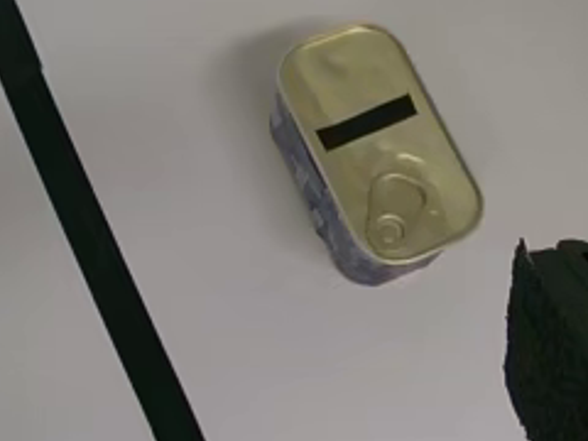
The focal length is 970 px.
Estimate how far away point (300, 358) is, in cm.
40.0
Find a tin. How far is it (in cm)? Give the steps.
Position in the image: (378, 148)
Edge pixels: (306, 38), (427, 262)
Apparent size = sqrt((427 - 306)**2 + (262 - 38)**2) = 255 px
Physical size ~ 10.4 cm
Depth = focal length * physical size / apparent size = 970 * 10.4 / 255 = 39.6 cm
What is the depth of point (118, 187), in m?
0.414
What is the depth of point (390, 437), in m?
0.393
